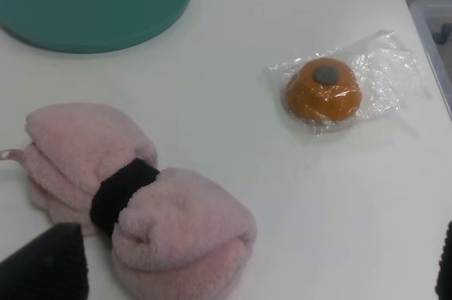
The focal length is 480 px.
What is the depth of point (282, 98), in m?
0.464
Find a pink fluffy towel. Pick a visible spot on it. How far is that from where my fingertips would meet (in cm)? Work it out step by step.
Where the fingertips would meet: pixel (271, 261), depth ≈ 12.0 cm
Pink fluffy towel: pixel (183, 235), depth ≈ 28.7 cm
Forward = object depth - fingertip depth = 28.7 - 12.0 = 16.7 cm
Right of the fingertips ≈ -4.6 cm
Down from the fingertips ≈ 2.7 cm
Total distance = √(forward² + right² + down²) = √(16.7² + (-4.6)² + 2.7²) = 17.5 cm
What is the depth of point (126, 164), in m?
0.337
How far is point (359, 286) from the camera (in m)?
0.360
